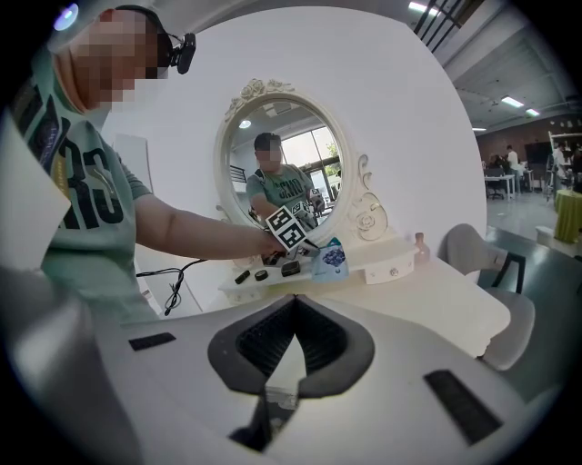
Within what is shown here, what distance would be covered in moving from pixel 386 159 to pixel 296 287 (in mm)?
594

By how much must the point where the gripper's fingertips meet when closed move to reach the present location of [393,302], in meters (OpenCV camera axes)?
(0.276, 0.145, 0.192)

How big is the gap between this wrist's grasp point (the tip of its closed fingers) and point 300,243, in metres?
0.263

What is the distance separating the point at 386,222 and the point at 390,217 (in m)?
0.024

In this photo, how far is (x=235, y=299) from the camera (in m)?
0.508

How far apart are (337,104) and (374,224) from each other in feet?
1.484

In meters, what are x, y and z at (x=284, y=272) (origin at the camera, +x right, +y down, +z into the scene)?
(-0.033, 0.148, 0.467)

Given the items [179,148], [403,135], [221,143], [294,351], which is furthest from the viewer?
[179,148]

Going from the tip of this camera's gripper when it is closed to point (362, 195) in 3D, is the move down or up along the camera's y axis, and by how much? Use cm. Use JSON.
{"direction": "up", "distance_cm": 17.2}

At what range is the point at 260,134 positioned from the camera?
49.2 centimetres

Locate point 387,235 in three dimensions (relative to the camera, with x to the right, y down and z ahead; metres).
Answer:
(0.350, 0.022, 0.455)

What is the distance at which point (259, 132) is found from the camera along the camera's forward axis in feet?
1.601

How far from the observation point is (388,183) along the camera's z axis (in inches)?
16.31

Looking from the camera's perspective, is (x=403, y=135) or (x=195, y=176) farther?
(x=195, y=176)

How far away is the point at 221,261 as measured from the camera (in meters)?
0.651

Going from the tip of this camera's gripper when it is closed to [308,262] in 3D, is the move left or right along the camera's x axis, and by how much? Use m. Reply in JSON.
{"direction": "right", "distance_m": 0.064}

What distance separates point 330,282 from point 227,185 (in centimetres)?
57.3

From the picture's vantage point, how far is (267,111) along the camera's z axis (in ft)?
1.495

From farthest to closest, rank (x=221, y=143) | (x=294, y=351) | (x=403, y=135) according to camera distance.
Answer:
(x=221, y=143), (x=403, y=135), (x=294, y=351)

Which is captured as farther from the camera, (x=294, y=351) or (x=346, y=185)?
(x=346, y=185)

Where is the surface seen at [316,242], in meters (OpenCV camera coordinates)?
(0.087, 0.046, 0.512)

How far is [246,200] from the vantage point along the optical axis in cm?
55.9

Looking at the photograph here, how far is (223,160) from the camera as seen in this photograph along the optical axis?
20.06 inches

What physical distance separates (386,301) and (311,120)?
66.0 centimetres

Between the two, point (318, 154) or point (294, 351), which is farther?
point (318, 154)

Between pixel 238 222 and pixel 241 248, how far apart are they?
0.879 feet

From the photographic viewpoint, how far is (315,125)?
0.447 meters
